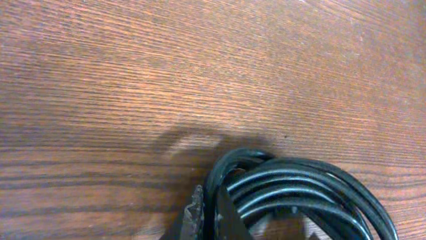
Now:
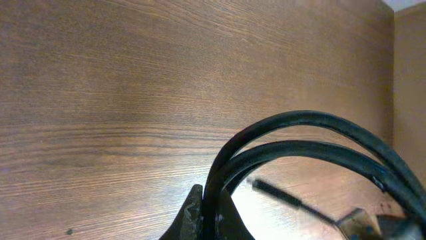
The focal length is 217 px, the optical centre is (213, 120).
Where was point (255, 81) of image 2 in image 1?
[326, 70]
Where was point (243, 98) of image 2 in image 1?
[311, 99]
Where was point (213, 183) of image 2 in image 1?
on the gripper
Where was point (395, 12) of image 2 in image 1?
out of view
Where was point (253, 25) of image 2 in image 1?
out of view
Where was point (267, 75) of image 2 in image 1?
[345, 60]
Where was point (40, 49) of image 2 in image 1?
out of view
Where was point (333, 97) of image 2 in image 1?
out of view
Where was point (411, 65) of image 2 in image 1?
out of view
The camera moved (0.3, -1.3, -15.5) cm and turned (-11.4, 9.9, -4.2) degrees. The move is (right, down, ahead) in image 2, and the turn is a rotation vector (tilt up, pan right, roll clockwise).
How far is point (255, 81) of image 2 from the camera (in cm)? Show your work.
In image 1: (326, 70)
Lens distortion: small
Without the rotation = (326, 70) rotated by (11.4, -9.9, 4.2) degrees = (292, 35)
Parallax in y = 35 - 81 = -46 px
Pixels from centre = 35 - 120 = -85 px
Depth = (focal length * move down - pixels from centre * move ahead) / parallax = (217 * (-1.3) - (-85) * (-15.5)) / (-46) = (-282.1 - 1317.5) / (-46) = -1599.6 / (-46) = 34.8 cm
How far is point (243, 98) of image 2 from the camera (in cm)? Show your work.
In image 1: (311, 99)
Lens distortion: small
Without the rotation = (311, 99) rotated by (11.4, -9.9, 4.2) degrees = (274, 62)
Parallax in y = 62 - 98 = -36 px
Pixels from centre = 62 - 120 = -58 px
Depth = (focal length * move down - pixels from centre * move ahead) / parallax = (217 * (-1.3) - (-58) * (-15.5)) / (-36) = (-282.1 - 899) / (-36) = -1181.1 / (-36) = 32.8 cm
